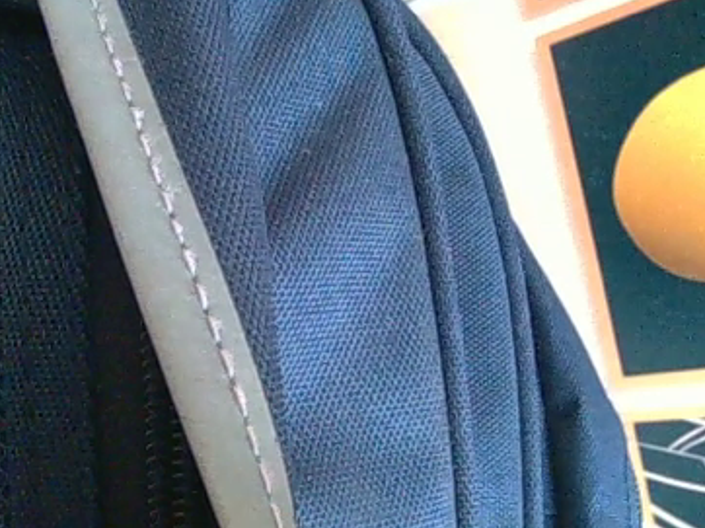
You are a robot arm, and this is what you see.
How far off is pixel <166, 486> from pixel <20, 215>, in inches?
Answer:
1.5
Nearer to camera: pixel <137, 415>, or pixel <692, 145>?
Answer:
pixel <137, 415>
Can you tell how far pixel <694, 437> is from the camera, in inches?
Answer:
27.6
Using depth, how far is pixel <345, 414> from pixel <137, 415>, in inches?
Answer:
1.2
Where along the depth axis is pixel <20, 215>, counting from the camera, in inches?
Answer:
3.7
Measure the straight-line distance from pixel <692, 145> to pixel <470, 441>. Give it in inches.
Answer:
24.6
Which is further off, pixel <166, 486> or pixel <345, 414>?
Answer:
pixel <345, 414>
